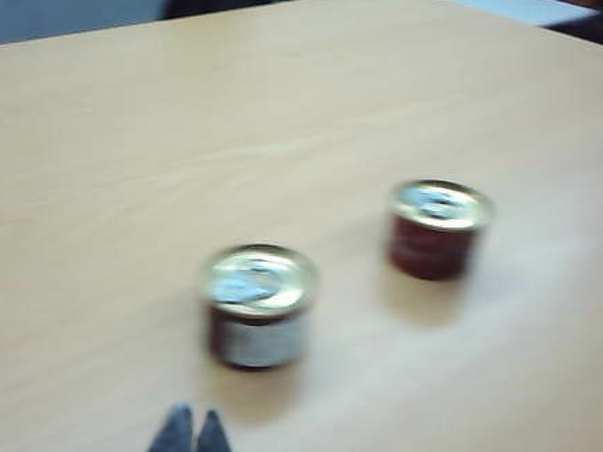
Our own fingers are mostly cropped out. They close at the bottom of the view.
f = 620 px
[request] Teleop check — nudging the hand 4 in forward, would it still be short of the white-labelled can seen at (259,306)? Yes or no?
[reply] Yes.
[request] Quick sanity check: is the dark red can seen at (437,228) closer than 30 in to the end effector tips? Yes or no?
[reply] Yes.
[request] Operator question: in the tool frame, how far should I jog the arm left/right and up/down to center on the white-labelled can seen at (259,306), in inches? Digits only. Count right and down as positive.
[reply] +0.4, +4.4
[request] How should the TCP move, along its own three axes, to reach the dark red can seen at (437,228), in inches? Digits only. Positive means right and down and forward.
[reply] +4.3, +4.5, +9.2
